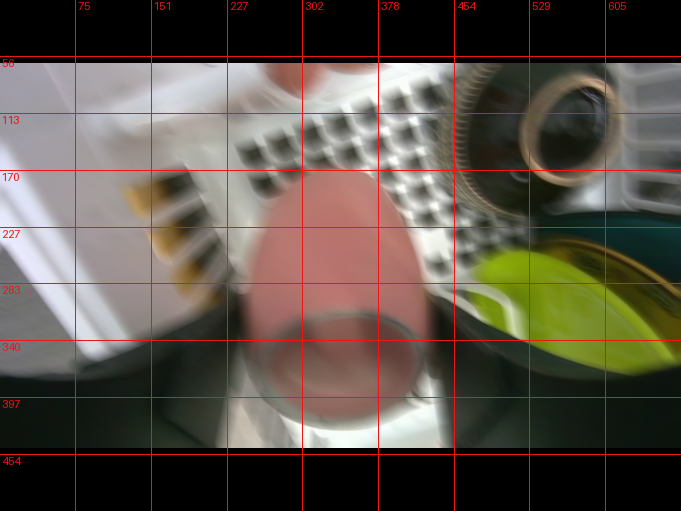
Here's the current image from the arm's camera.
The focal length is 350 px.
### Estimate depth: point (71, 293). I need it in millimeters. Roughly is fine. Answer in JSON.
{"estimate_mm": 109}

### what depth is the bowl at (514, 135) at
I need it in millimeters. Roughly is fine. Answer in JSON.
{"estimate_mm": 181}

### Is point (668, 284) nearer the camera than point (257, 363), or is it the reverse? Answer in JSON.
{"estimate": "point (257, 363)"}

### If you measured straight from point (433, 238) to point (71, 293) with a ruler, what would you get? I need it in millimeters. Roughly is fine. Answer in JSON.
{"estimate_mm": 214}

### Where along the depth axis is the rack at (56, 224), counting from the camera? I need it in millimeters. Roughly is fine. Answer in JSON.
{"estimate_mm": 103}

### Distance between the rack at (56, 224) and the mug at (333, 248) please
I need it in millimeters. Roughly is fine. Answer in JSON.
{"estimate_mm": 84}

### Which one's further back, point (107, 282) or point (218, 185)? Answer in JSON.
{"estimate": "point (218, 185)"}

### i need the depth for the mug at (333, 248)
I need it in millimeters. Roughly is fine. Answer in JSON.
{"estimate_mm": 117}

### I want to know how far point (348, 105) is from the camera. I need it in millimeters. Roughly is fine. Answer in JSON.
{"estimate_mm": 221}

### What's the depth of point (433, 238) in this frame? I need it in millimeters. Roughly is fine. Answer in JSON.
{"estimate_mm": 256}

